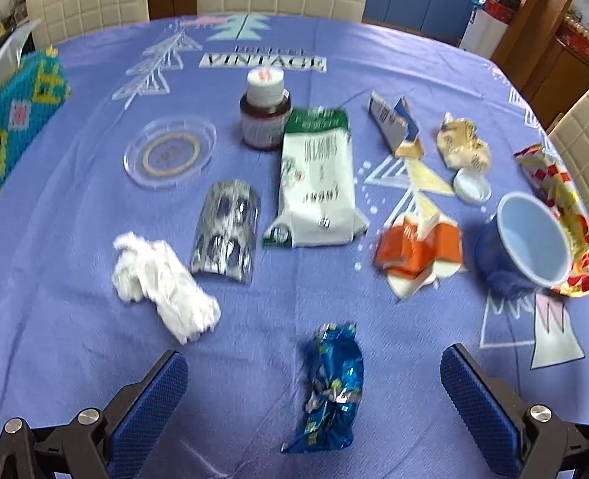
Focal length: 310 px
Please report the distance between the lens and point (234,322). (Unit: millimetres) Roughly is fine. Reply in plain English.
197 mm, roughly.

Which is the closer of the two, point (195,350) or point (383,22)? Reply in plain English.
It's point (195,350).

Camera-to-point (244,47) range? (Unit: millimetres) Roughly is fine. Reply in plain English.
It's roughly 390 mm from the lens.

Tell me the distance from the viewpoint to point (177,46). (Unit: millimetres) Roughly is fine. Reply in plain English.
Point (177,46) sits about 391 mm away.

